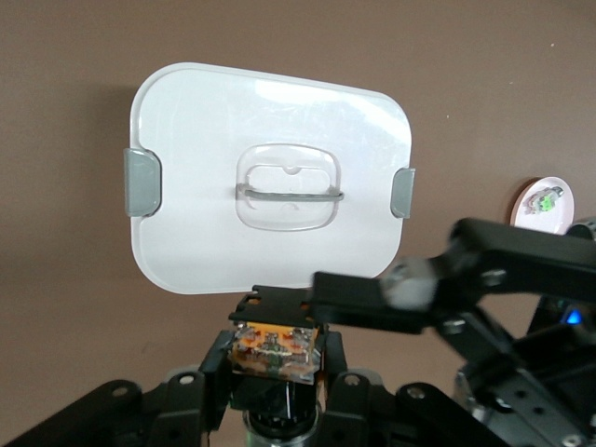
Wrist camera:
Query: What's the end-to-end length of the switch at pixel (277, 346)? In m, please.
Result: 0.032 m.
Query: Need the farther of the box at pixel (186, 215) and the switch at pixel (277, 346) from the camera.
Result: The box.
